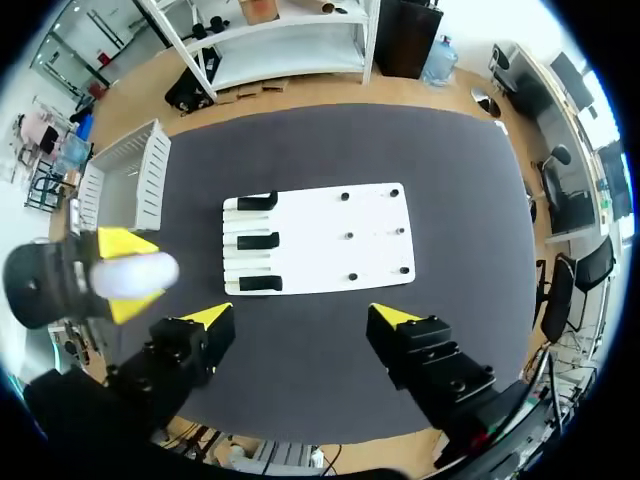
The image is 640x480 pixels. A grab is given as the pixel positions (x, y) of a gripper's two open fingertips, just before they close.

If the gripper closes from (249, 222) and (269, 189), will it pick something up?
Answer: Yes

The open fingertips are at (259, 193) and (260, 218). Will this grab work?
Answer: Yes

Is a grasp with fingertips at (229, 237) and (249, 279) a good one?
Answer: No

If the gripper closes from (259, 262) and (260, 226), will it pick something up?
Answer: Yes

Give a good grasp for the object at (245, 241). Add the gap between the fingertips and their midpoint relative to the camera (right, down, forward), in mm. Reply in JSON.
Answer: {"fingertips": [[260, 230], [263, 257]], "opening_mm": 41, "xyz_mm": [-70, 16, 316]}

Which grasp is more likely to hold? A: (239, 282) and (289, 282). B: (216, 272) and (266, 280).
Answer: A

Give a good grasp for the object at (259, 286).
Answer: [[263, 269], [264, 296]]

